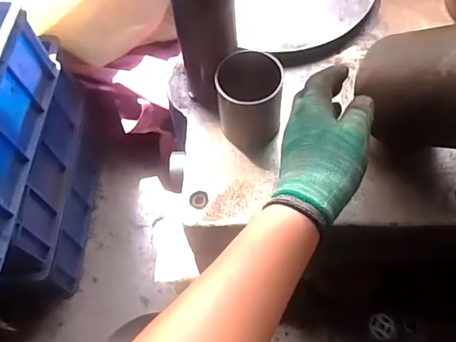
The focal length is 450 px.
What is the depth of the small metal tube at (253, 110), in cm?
49.5
